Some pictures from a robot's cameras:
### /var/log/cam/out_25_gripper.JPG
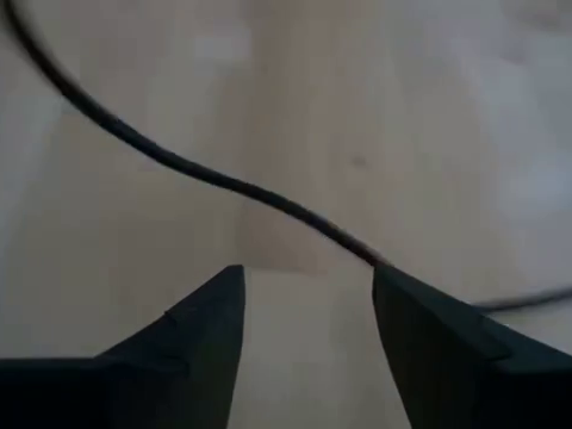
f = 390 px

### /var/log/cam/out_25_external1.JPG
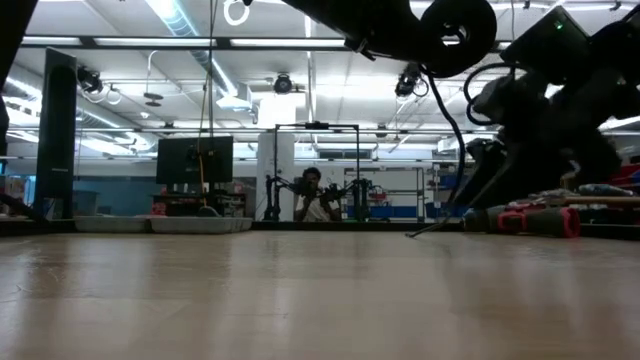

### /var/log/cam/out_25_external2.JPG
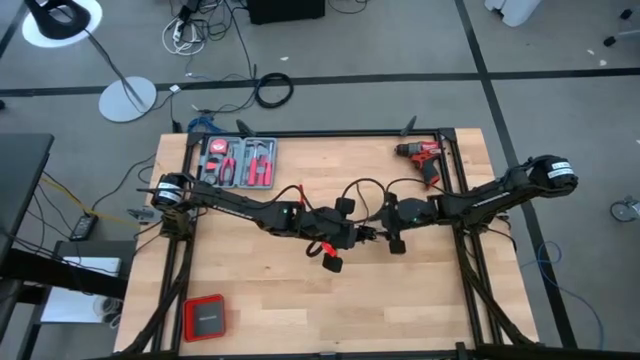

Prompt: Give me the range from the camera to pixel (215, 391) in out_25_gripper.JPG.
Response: 3.0 inches

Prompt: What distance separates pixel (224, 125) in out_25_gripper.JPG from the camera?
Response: 7.3 inches

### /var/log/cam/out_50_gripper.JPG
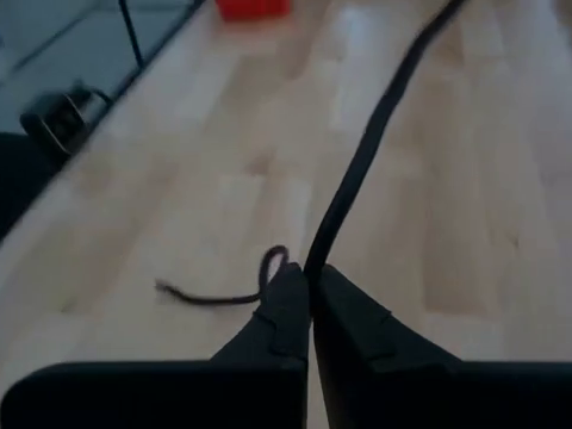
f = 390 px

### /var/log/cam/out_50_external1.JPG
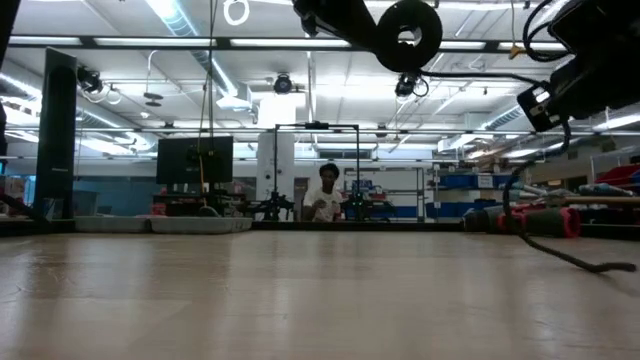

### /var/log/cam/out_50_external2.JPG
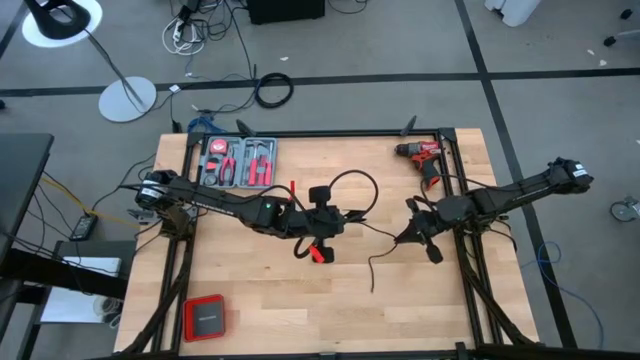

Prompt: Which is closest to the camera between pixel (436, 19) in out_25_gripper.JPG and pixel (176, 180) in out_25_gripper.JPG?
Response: pixel (176, 180) in out_25_gripper.JPG

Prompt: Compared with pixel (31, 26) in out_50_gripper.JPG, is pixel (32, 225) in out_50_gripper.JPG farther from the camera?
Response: no

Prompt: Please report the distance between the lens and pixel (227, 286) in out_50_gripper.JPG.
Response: 10.3 inches

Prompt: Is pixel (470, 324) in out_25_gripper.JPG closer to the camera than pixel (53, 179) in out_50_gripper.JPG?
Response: yes

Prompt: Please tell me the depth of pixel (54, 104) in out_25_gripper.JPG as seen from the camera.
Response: 6.9 inches

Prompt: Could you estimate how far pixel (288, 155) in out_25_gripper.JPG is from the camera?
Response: 7.2 inches

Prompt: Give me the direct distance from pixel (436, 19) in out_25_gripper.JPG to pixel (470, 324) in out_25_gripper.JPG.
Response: 9.9 inches

